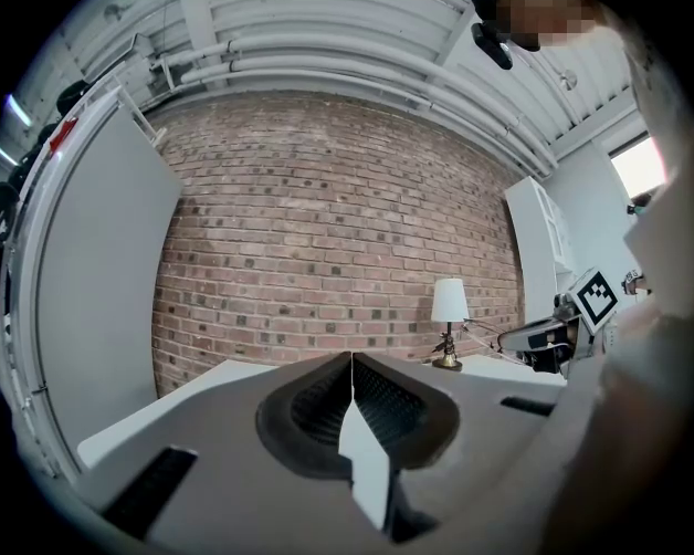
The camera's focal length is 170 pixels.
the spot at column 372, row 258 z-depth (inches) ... 28.3
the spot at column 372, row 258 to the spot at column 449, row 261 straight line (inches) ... 17.0
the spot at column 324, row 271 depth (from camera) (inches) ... 26.4
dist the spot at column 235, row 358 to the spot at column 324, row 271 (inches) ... 19.9
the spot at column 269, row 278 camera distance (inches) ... 24.6
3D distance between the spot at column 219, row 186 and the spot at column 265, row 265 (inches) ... 19.3
